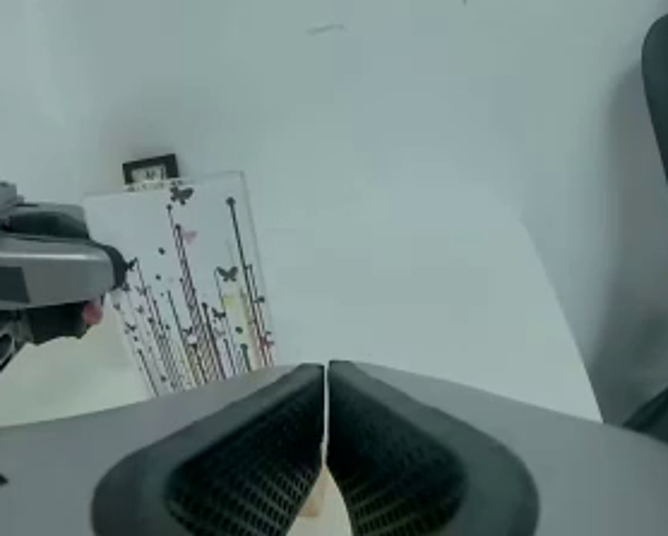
### I want to know how far pixel (111, 130) is from the camera. Tell me briefly.
About 55.9 cm.

### How far off is the card @ (181, 284) from whoever took this picture? Tell me briefly.
16.4 cm.

### Estimate the distance that separates pixel (265, 224) and the card @ (181, 284). Answer in a sentence.
It's about 40.7 cm.

### Pixel (150, 330) vs pixel (390, 484), which is nearer the lens? Answer in a sentence.
Pixel (390, 484) is nearer.

### Pixel (154, 27) — depth? Tell me briefly.
Around 44.0 cm.

### Which is the more distant of pixel (183, 359) and pixel (352, 414)? Tell me briefly.
Looks like pixel (183, 359).

### How far off is pixel (154, 27) from pixel (111, 130)? Tell me briefly.
Somewhere around 21.2 cm.

